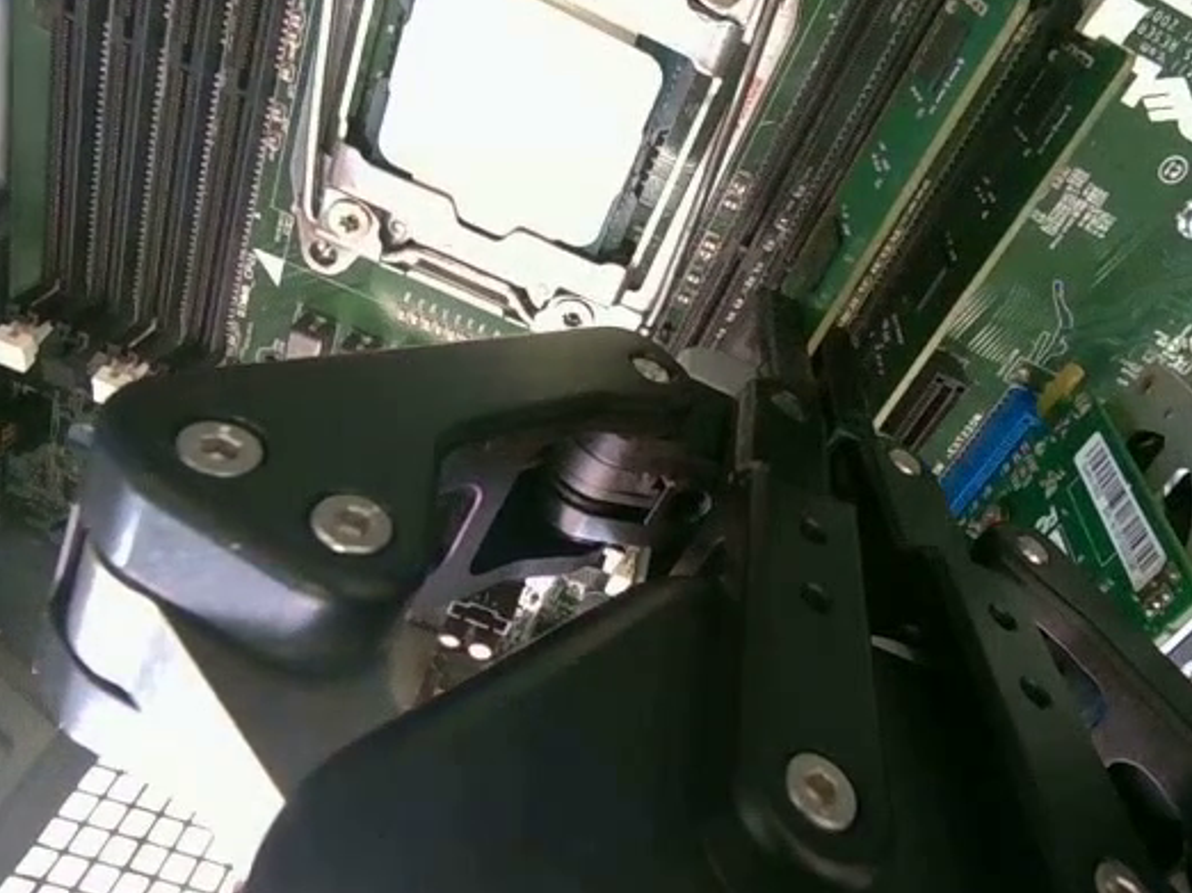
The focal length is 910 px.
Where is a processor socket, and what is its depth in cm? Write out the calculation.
Pixel: (567, 39)
Opposite edges: (334, 40), (750, 122)
Size in pixels = √((750 − 334)² + (122 − 40)²) = 424 px
Actual size ≈ 7.5 cm
Depth = focal length × actual size ÷ size in pixels = 910 × 7.5 ÷ 424 = 16.1 cm
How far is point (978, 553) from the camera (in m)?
0.120
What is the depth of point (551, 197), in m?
0.167
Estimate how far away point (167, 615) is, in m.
0.069
